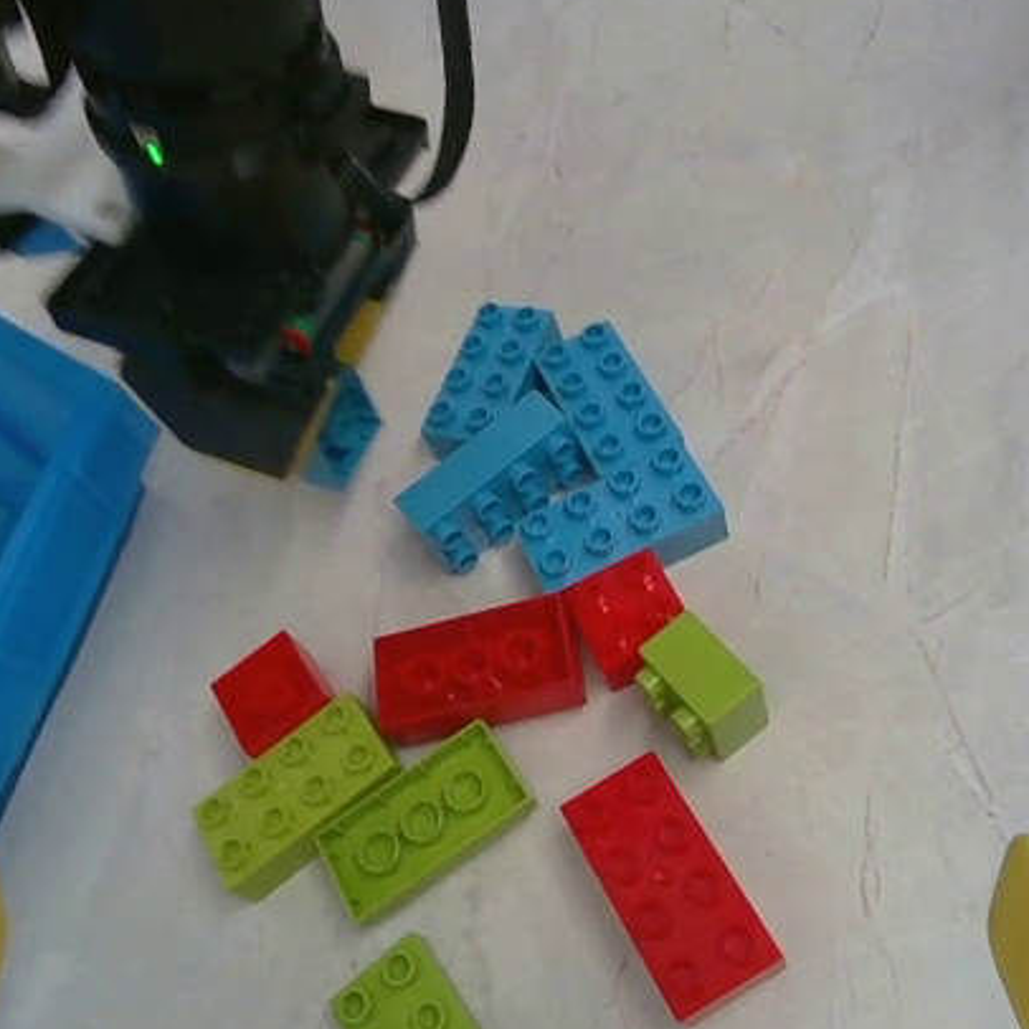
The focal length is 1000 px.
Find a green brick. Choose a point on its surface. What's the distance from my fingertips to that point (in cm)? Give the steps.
Where the fingertips would meet: at (495, 891), depth ≈ 9.3 cm
Green brick: at (437, 814), depth ≈ 30.1 cm
Ahead = object depth − fingertip depth = 30.1 − 9.3 = 20.8 cm
Right of the fingertips ≈ -1.6 cm
Down from the fingertips ≈ 5.5 cm
Straight-line distance = √(ahead² + right² + down²) = √(20.8² + (-1.6)² + 5.5²) = 21.6 cm
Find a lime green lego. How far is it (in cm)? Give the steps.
Pixel: (262, 817)
Edges: (217, 860), (378, 737)
Size in the image = √((378 − 217)² + (860 − 737)²) = 203 px
True size ≈ 6.2 cm
Distance = focal length × true size / size in the image = 1000 × 6.2 / 203 = 30.5 cm
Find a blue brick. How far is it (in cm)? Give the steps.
Pixel: (465, 505)
Edges: (427, 539), (563, 429)
Size in the image = √((563 − 427)² + (539 − 429)²) = 175 px
True size ≈ 5.9 cm
Distance = focal length × true size / size in the image = 1000 × 5.9 / 175 = 33.7 cm
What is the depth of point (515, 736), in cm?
31.8
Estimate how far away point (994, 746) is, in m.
0.274
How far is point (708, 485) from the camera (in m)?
0.323
